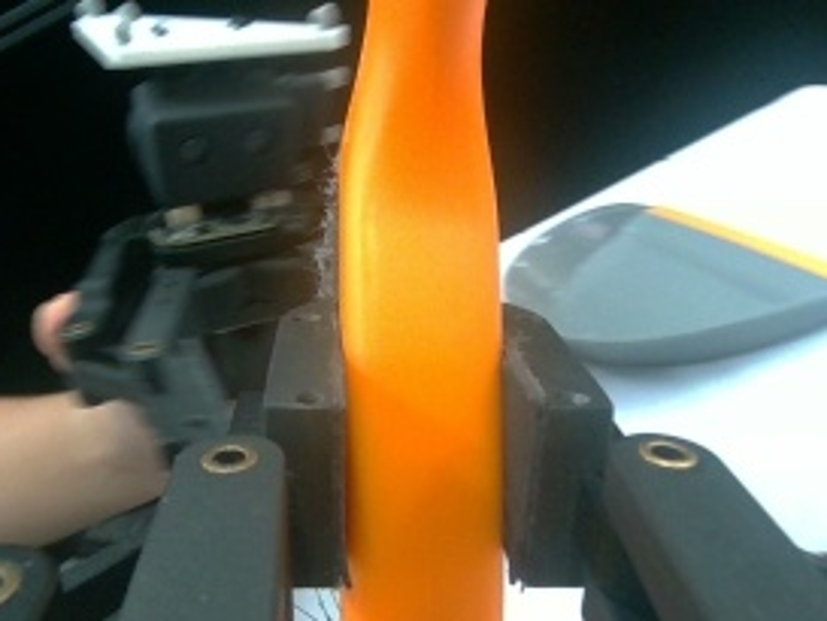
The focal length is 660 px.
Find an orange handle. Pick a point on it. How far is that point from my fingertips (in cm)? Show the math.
Where the fingertips would meet: at (411, 401), depth ≈ 11.2 cm
Orange handle: at (416, 195), depth ≈ 7.7 cm
Ahead = object depth - fingertip depth = 7.7 - 11.2 = -3.5 cm
Right of the fingertips ≈ -0.2 cm
Down from the fingertips ≈ -2.6 cm
Straight-line distance = √(ahead² + right² + down²) = √((-3.5)² + (-0.2)² + (-2.6)²) = 4.4 cm
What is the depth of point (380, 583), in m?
0.08
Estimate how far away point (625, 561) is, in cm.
7.2
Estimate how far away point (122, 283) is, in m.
0.18
